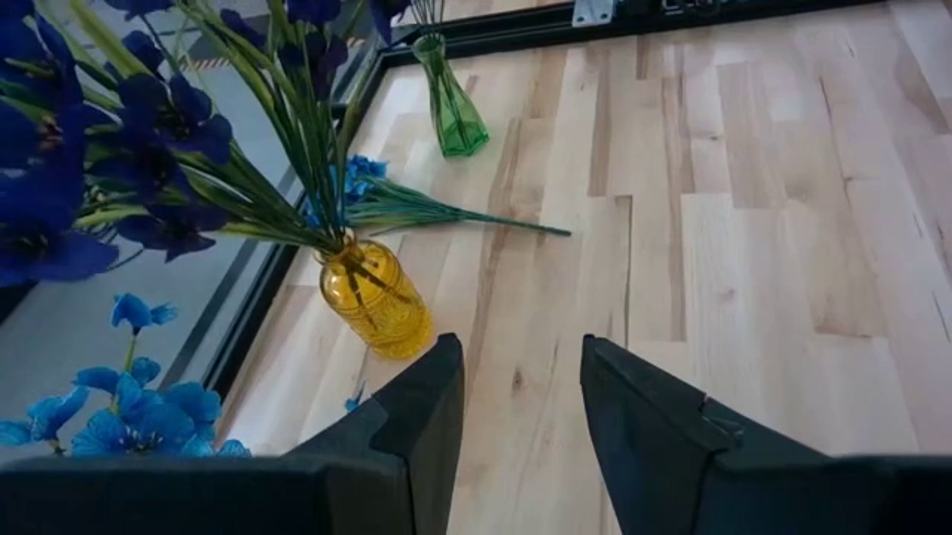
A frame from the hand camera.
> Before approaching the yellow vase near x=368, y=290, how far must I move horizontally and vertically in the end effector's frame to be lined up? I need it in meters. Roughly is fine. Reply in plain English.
Move the gripper 0.10 metres to the left and 0.08 metres down.
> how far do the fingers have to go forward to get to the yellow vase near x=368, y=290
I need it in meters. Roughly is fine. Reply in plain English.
Still 0.25 metres.
